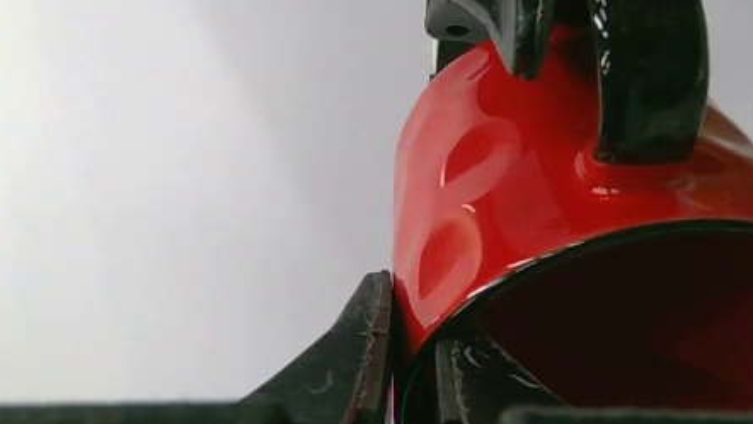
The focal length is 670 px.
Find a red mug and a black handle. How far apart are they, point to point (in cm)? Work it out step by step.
Red mug: at (593, 222), depth ~ 9.8 cm
Black handle: at (649, 29), depth ~ 8.9 cm
Offset across the image ~ 2.7 cm
Depth offset = 9.8 - 8.9 = 0.9 cm
Distance = sqrt(offset across the image**2 + depth offset**2) = sqrt(2.7**2 + 0.9**2) = 2.8 cm
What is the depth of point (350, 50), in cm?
59.2
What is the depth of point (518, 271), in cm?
9.9
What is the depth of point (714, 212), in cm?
9.7
